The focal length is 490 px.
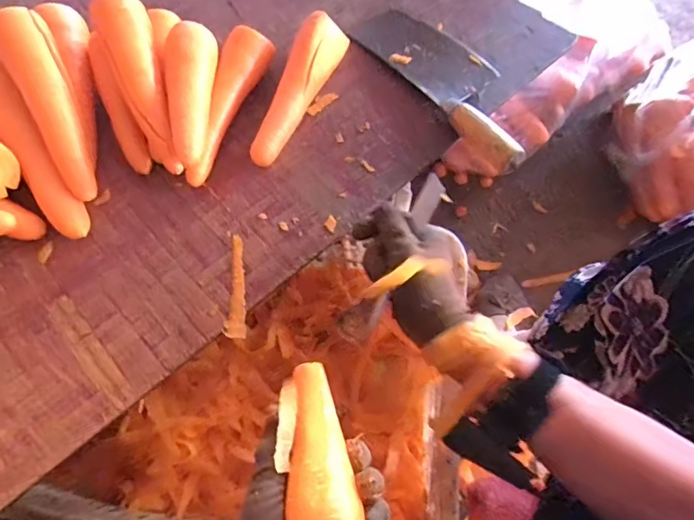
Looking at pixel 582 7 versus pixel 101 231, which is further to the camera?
pixel 582 7

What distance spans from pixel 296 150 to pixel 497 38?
280 millimetres

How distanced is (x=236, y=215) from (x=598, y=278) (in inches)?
14.76

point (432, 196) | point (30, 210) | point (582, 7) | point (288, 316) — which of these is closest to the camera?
point (432, 196)

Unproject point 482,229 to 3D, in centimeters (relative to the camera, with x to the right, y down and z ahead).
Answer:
(24.3, -5.6, 87.9)

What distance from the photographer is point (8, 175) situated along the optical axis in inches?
17.99

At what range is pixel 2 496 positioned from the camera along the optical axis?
0.387 m

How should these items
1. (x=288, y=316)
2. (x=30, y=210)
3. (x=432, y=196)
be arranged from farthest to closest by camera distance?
(x=288, y=316) → (x=30, y=210) → (x=432, y=196)

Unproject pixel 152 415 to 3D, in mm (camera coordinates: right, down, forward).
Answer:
(-223, 178, 556)

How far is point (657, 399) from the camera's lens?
386 mm

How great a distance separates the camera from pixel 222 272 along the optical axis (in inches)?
18.20

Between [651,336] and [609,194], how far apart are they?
1.646 ft

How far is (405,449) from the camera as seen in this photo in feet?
1.870

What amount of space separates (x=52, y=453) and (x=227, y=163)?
1.013 feet

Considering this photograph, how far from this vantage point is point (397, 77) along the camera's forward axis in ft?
1.809

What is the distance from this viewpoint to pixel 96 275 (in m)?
0.463

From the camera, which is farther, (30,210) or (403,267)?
(30,210)

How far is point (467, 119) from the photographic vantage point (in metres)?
0.487

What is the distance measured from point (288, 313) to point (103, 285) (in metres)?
0.256

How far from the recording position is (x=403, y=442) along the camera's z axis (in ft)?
1.942

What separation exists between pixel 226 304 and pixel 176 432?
18.5cm

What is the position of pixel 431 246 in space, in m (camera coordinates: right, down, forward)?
(0.072, -0.012, 0.416)

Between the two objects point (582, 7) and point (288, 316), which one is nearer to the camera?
point (288, 316)
